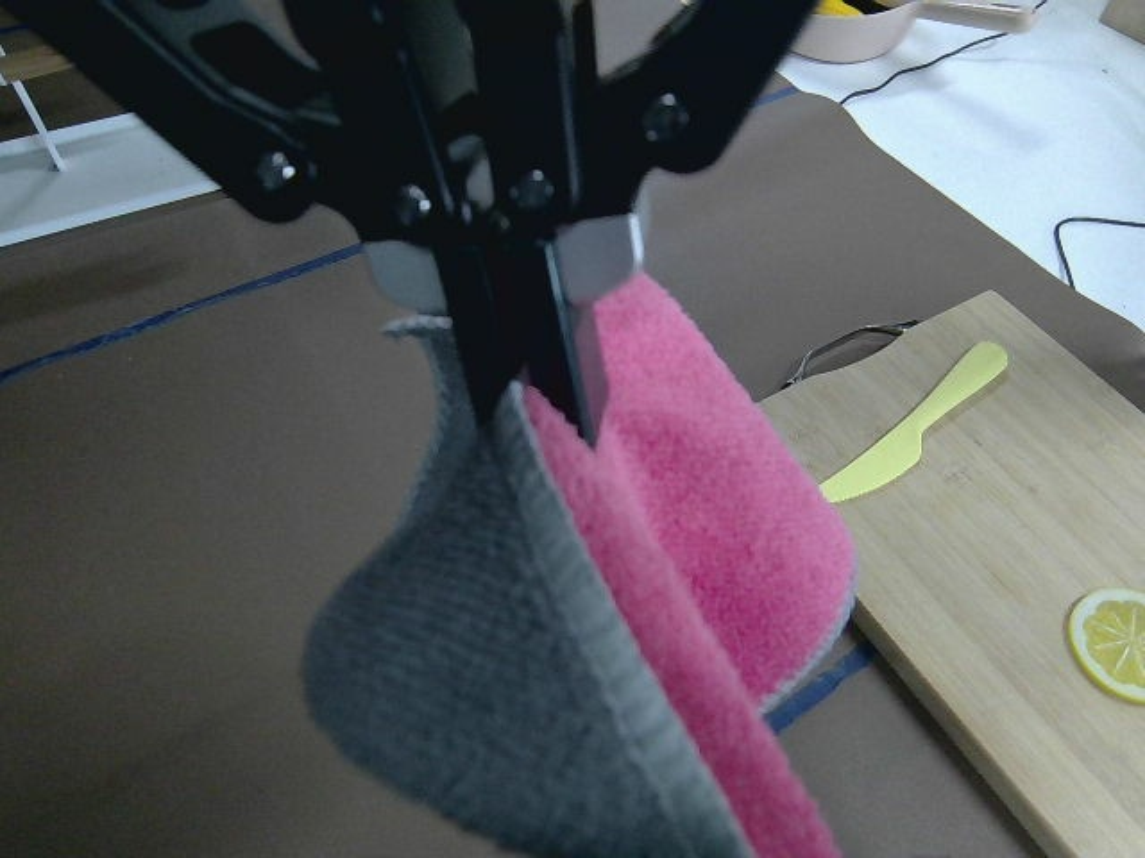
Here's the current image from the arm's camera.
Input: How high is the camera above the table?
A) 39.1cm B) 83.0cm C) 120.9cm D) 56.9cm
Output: A
